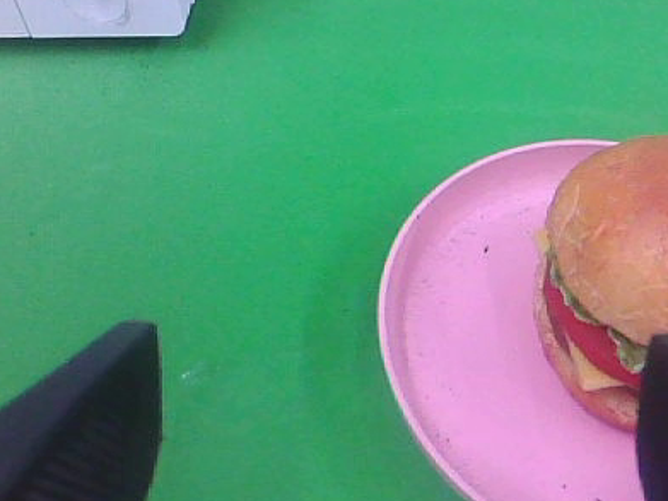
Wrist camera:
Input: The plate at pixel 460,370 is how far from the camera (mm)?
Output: It's 390 millimetres away.
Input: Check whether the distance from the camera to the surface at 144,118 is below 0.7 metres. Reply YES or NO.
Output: YES
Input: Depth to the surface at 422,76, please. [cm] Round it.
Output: Depth: 51 centimetres.
